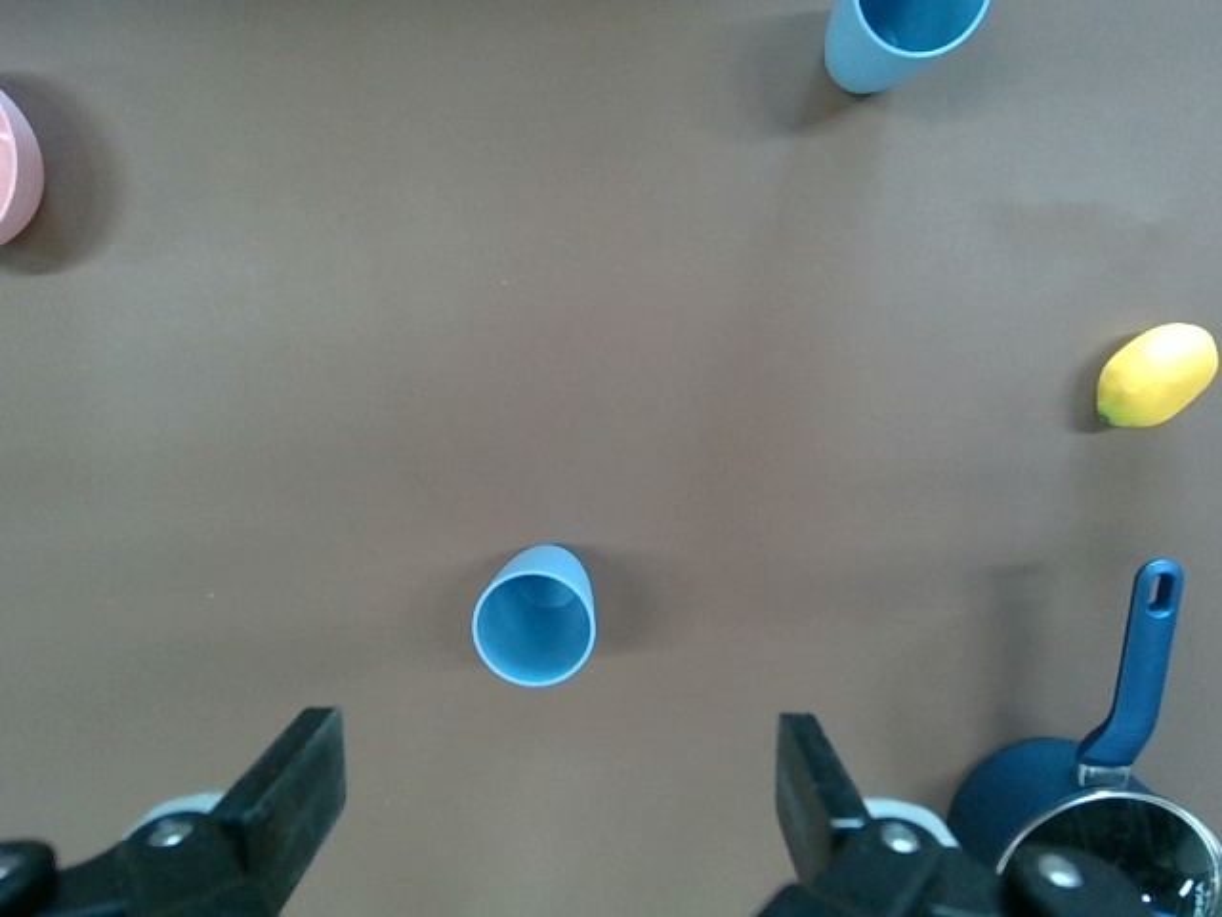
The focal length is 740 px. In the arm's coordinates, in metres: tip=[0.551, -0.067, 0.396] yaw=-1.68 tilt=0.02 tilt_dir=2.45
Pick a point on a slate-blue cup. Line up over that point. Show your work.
Slate-blue cup: at (535, 616)
Where the gripper would land: (603, 469)
Error right in the picture ≈ -0.052 m
Error up in the picture ≈ -0.107 m
Picture right, in the arm's axes = (cos(yaw), sin(yaw)) = (cos(-1.68), sin(-1.68)) = (-0.109, -0.994)
Picture up, in the arm's axes = (-sin(yaw), cos(yaw)) = (0.994, -0.109)
Move = error right · picture right + error up · picture up = -0.052 · (-0.109, -0.994) + (-0.107) · (0.994, -0.109) = (-0.101, 0.063) m
Goal = tip + move = (0.551, -0.067) + (-0.101, 0.063) = (0.450, -0.004) m
Length of the move = √((-0.101)² + 0.063²) = 0.119 m
Already lined up (within 0.02 m)? 0.119 ≥ 0.02, so no
